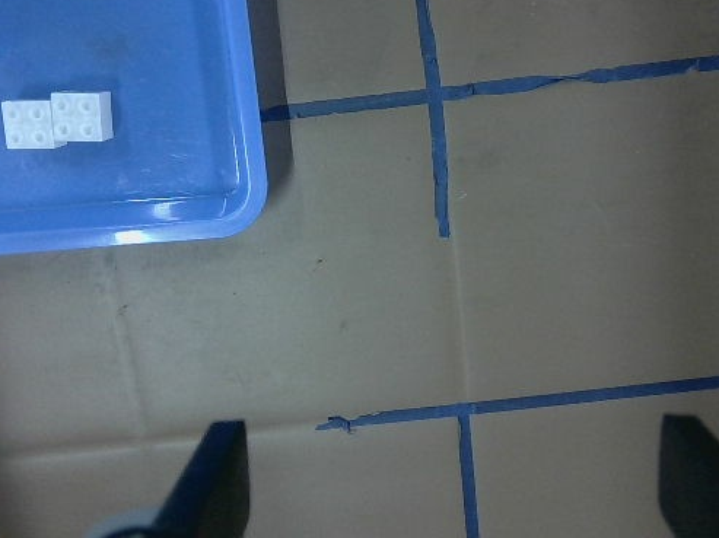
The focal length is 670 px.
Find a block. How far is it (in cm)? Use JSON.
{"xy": [80, 114], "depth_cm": 44.3}
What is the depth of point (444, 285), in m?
0.49
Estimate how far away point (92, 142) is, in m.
0.47
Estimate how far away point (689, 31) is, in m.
0.46
